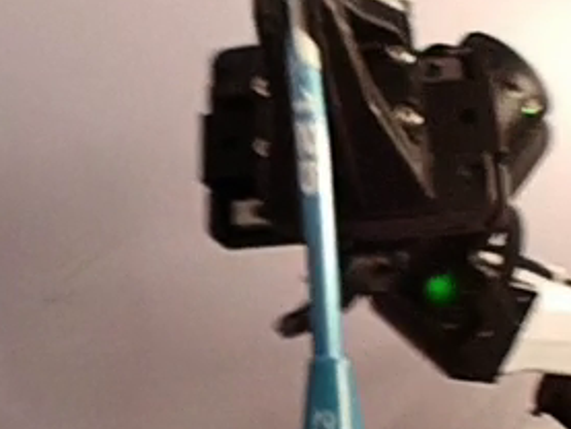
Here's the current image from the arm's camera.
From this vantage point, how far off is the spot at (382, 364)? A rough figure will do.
~66 centimetres.
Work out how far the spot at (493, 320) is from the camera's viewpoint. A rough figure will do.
~32 centimetres.
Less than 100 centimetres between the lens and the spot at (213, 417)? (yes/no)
Yes.
